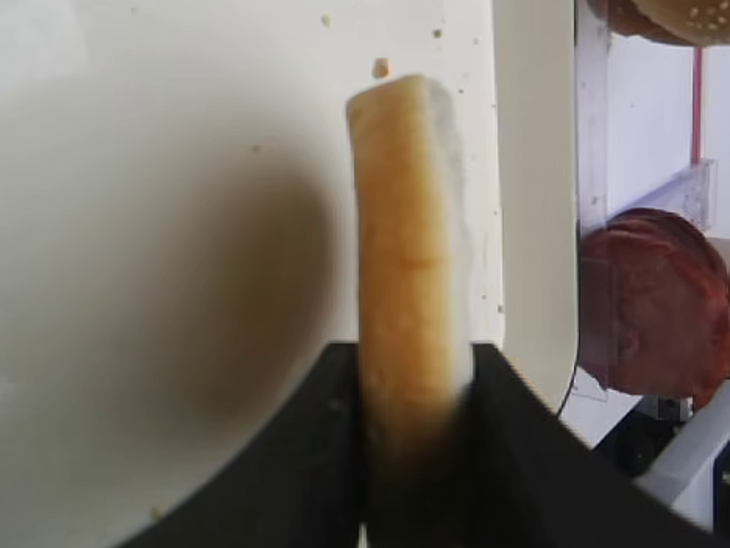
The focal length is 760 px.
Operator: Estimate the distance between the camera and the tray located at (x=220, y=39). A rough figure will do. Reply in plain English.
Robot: Around 6 inches.
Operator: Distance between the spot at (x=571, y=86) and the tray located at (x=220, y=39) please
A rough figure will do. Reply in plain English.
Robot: Straight line: 5 inches.
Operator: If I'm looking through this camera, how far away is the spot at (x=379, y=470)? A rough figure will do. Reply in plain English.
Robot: 4 inches or so.
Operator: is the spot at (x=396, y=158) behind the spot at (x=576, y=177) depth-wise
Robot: nope
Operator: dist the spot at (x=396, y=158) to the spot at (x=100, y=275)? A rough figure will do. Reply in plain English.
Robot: That's roughly 3 inches.
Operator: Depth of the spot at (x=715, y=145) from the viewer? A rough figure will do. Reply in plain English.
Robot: It's 16 inches away.
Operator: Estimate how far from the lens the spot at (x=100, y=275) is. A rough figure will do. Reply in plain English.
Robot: The camera is 6 inches from the spot at (x=100, y=275).
